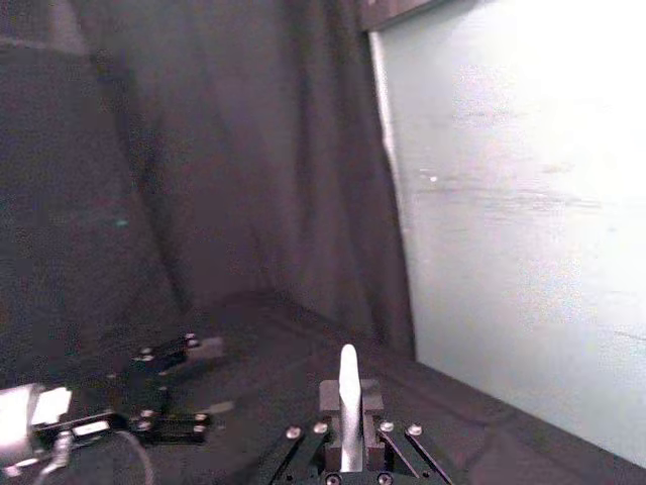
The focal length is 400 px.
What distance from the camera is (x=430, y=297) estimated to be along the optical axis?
0.885 m

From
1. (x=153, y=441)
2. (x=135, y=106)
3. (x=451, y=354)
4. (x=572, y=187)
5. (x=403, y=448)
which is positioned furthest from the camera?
(x=451, y=354)

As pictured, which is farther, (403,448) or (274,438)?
(274,438)

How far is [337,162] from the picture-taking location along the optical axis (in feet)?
2.738

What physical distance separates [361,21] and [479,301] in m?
0.593

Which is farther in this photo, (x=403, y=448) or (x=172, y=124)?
(x=172, y=124)

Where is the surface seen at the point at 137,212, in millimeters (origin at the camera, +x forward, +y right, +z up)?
(726, -339, 56)

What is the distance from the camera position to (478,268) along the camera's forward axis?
763 mm

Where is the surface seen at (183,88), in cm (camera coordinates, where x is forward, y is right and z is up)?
(71.8, -25.3, 28.1)

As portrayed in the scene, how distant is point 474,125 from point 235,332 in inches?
21.53

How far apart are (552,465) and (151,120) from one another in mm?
746

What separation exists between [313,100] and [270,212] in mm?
244

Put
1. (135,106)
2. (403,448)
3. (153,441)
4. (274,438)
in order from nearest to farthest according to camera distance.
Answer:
(403,448) < (153,441) < (274,438) < (135,106)

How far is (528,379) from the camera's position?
745 mm

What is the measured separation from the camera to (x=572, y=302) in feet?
2.092

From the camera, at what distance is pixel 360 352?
0.557m

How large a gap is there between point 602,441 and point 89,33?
108.5 centimetres

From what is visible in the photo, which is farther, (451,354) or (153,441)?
(451,354)

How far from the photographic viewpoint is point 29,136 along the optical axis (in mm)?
627

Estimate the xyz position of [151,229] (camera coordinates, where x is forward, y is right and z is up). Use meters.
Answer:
(0.745, -0.321, 0.025)

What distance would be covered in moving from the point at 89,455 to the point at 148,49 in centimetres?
62.2

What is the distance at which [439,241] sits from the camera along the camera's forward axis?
0.822 m

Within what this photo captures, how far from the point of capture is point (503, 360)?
77.7 centimetres
